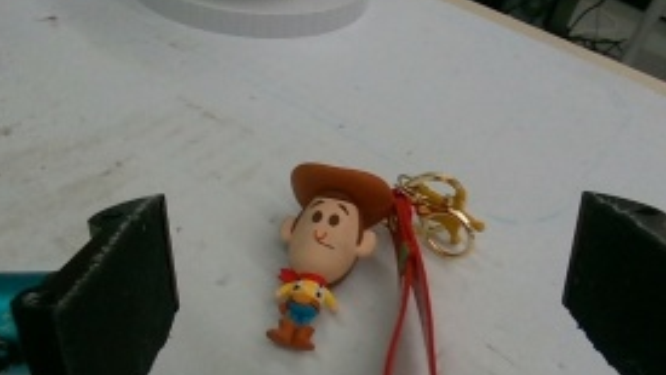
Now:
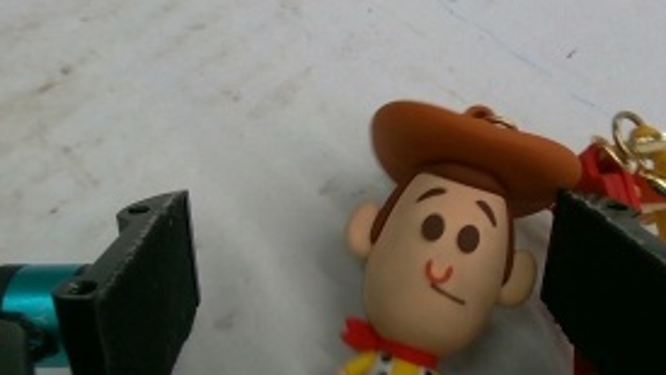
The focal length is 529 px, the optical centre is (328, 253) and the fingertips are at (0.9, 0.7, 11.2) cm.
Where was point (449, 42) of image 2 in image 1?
[339, 148]
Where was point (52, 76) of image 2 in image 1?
[110, 166]
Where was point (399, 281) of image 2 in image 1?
[302, 242]
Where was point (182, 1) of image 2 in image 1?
[183, 128]
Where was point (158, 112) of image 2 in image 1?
[174, 183]
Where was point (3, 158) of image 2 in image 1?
[86, 208]
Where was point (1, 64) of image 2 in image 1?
[79, 161]
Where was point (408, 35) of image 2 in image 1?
[315, 144]
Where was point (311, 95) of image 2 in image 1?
[262, 175]
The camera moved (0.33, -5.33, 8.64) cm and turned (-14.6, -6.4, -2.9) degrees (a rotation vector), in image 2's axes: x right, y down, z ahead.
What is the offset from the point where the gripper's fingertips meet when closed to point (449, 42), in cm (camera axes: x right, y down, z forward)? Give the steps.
Same point in image 1: (339, 148)
Lens distortion: small
Corrected for the turn = (339, 148) rotated by (14.6, 6.4, 2.9) degrees = (412, -3)
Disparity in y = -3 - 42 = -45 px
Pixels from centre = -3 - 253 = -256 px
Depth = (focal length * move down - pixels from centre * move ahead) / disparity = (529 * (-5.33) - (-256) * 8.64) / (-45) = (-2819.57 - (-2211.84)) / (-45) = -607.73 / (-45) = 13.5 cm
Right of the camera = (x - centre x) * depth / focal length = (449 - 328) * 13.5 / 529 = 3.1 cm
Down from the camera = (y - centre y) * depth / focal length = (42 - 253) * 13.5 / 529 = -5.4 cm
Offset = (right, down, depth) - fingertips = (3.1, -5.4, 13.5) - (0.9, 0.7, 11.2) = (2.2, -6.1, 2.3) cm
If I closed now, would that point be between the fingertips? no
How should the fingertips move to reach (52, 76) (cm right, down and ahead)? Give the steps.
Same point in image 1: (110, 166)
Lens distortion: small
Corrected for the turn = (110, 166) rotated by (14.6, 6.4, 2.9) degrees = (171, 14)
Disparity in x = 171 - 52 = 119 px
Pixels from centre = 171 - 328 = -157 px
Depth = (focal length * move right - pixels from centre * move ahead) / disparity = (529 * 0.33 - (-157) * 8.64) / 119 = (174.57 - (-1356.48)) / 119 = 1531.05 / 119 = 12.9 cm
Right of the camera = (x - centre x) * depth / focal length = (52 - 328) * 12.9 / 529 = -6.7 cm
Down from the camera = (y - centre y) * depth / focal length = (76 - 253) * 12.9 / 529 = -4.3 cm
Offset = (right, down, depth) - fingertips = (-6.7, -4.3, 12.9) - (0.9, 0.7, 11.2) = (-7.6, -5.0, 1.7) cm
If I closed now, would that point be between the fingertips? no
